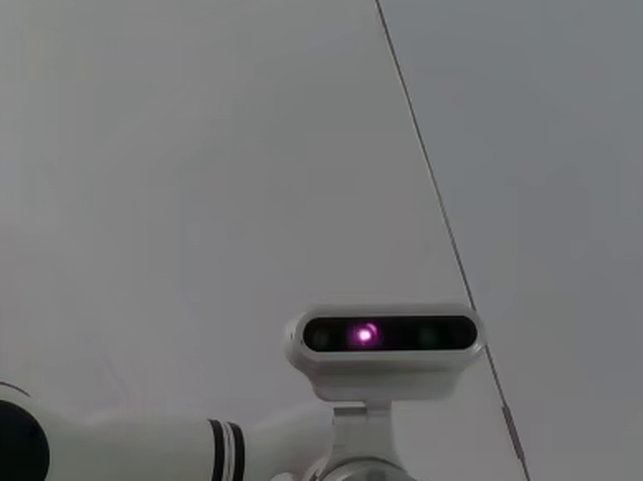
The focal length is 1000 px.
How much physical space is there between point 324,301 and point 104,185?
0.676ft

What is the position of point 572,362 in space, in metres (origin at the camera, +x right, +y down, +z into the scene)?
(0.200, 0.097, 0.796)

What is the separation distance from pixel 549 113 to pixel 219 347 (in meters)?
0.325

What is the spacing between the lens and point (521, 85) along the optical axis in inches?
31.32

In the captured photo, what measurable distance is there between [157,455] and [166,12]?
417 millimetres

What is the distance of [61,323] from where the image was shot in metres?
0.832

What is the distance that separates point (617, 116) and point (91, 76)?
0.424 metres

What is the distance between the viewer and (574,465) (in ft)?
2.604

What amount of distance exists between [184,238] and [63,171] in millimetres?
116

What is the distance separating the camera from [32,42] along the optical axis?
836 millimetres

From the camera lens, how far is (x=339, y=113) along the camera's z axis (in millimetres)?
808

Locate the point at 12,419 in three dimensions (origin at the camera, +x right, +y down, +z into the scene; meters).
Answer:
(-0.150, 0.087, 0.486)

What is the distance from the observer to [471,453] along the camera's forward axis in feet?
2.627

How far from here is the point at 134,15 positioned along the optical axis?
0.824 metres

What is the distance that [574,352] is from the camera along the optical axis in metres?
0.796

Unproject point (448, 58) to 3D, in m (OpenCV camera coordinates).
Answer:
(0.101, -0.144, 0.799)

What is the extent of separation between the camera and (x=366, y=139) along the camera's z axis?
806 millimetres

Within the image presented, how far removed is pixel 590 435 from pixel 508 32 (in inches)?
12.81
